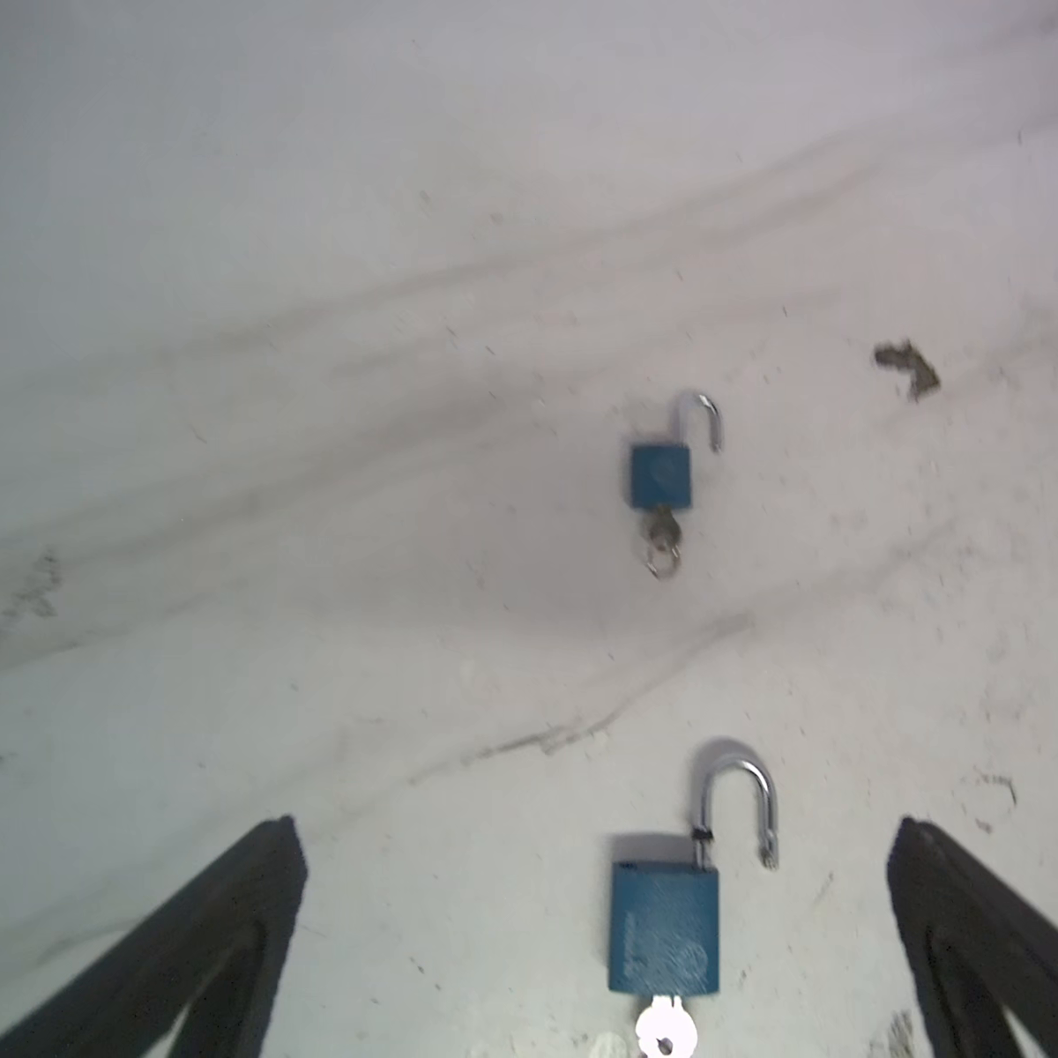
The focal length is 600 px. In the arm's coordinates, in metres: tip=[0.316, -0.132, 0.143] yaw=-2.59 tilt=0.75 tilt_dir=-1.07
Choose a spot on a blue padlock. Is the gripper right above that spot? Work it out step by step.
Blue padlock: at (666, 924)
Going straight down, the gripper lands at: (577, 776)
Offset right in the picture ≈ 0.029 m
Offset up in the picture ≈ -0.043 m
Picture right, in the arm's axes = (cos(yaw), sin(yaw)) = (cos(-2.59), sin(-2.59)) = (-0.852, -0.524)
Picture up, in the arm's axes = (-sin(yaw), cos(yaw)) = (0.524, -0.852)
Move = offset right · picture right + offset up · picture up = 0.029 · (-0.852, -0.524) + (-0.043) · (0.524, -0.852) = (-0.047, 0.021) m
New position = tip + move = (0.316, -0.132) + (-0.047, 0.021) = (0.269, -0.111) m
Length of the move = √((-0.047)² + 0.021²) = 0.051 m
Lined up (within 0.02 m)? 0.051 ≥ 0.02, so no
